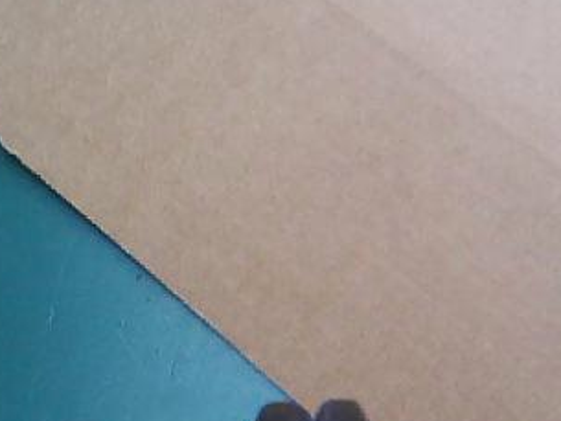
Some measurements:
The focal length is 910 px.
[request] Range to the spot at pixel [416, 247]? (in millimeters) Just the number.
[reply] 271
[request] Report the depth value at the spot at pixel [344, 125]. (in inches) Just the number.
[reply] 11.3
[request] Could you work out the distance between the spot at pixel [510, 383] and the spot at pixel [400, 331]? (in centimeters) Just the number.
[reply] 3.4
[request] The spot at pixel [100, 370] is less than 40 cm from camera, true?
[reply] Yes
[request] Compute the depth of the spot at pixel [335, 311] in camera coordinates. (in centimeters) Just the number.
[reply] 26.6
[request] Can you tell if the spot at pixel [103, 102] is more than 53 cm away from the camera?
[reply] No
